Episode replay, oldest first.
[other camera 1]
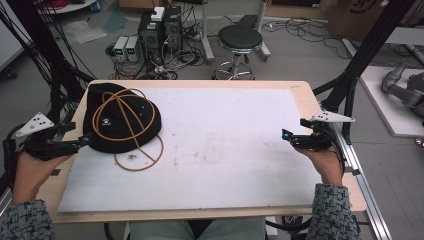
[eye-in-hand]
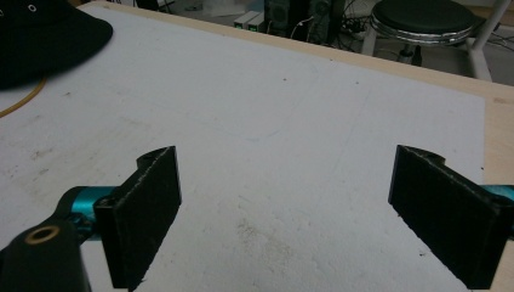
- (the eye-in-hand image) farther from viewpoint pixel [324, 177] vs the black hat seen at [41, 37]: The black hat seen at [41, 37]
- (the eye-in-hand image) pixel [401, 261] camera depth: 0.194 m
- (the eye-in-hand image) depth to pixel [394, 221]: 0.214 m
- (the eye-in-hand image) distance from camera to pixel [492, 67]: 1.459 m
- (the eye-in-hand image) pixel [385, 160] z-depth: 0.259 m
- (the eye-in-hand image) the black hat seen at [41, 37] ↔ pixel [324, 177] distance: 0.464 m
